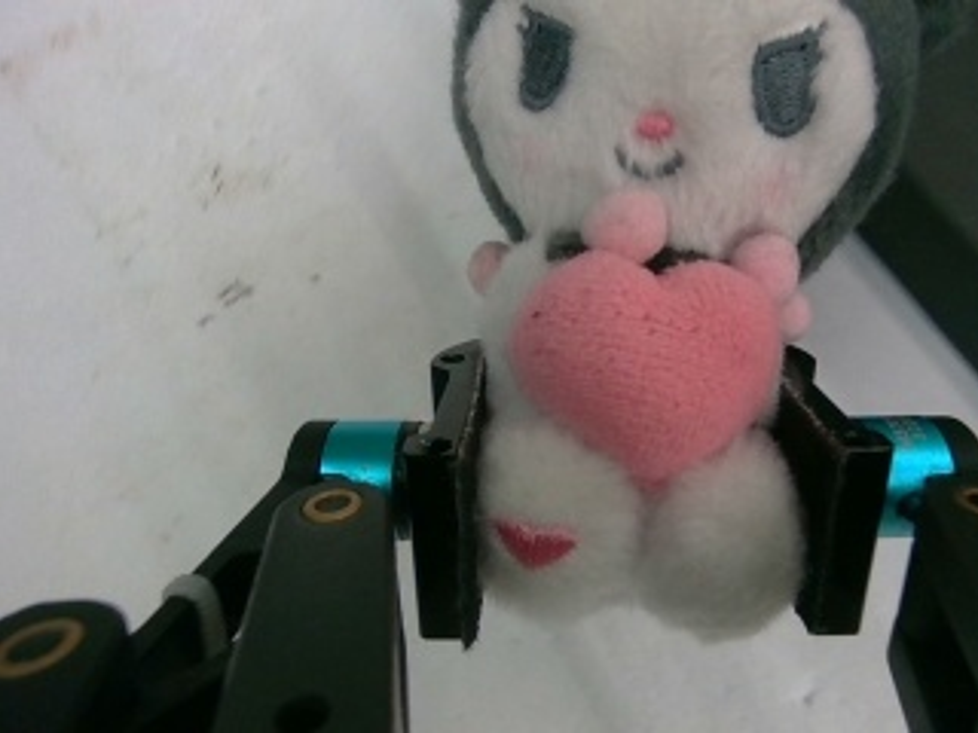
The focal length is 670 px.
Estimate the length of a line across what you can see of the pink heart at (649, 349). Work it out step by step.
True span ~ 2.1 cm
Edge pixels: (580, 437), (719, 263)
Span in the image = sqrt((719 - 580)**2 + (437 - 263)**2) = 223 px
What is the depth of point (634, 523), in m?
0.066
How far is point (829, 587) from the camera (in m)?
0.074
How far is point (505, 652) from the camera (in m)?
0.149
